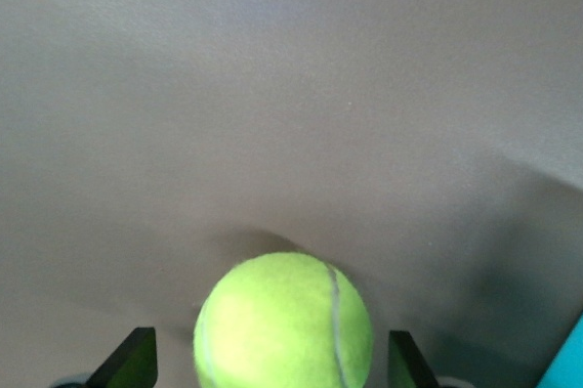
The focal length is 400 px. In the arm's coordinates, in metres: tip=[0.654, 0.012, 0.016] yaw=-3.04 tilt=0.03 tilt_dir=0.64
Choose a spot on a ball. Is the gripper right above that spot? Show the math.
Ball: at (283, 343)
Spot straight below the gripper: (275, 338)
Offset right in the picture ≈ 0.006 m
Offset up in the picture ≈ 0.018 m
Picture right, in the arm's axes = (cos(yaw), sin(yaw)) = (cos(-3.04), sin(-3.04)) = (-0.995, -0.101)
Picture up, in the arm's axes = (-sin(yaw), cos(yaw)) = (0.101, -0.995)
Move = offset right × picture right + offset up × picture up = 0.006 × (-0.995, -0.101) + 0.018 × (0.101, -0.995) = (-0.004, -0.019) m
Target = tip + move = (0.654, 0.012) + (-0.004, -0.019) = (0.650, -0.007) m
Distance to move = √((-0.004)² + (-0.019)²) = 0.019 m
Lined up (within 0.02 m)? 0.019 < 0.02, so yes
